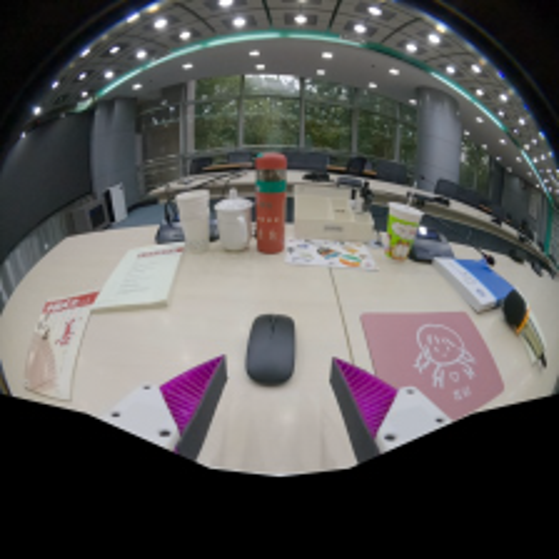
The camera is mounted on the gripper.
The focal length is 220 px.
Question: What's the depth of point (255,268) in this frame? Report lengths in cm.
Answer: Its depth is about 44.8 centimeters.

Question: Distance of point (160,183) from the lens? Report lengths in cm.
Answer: Somewhere near 450.0 centimeters.

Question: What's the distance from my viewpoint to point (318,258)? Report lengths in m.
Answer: Roughly 0.488 meters from the viewpoint.

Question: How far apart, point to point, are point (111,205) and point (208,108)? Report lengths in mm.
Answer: Looks like 3100 millimeters.

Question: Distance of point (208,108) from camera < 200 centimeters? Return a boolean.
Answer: false

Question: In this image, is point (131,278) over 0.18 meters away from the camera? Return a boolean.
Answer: true

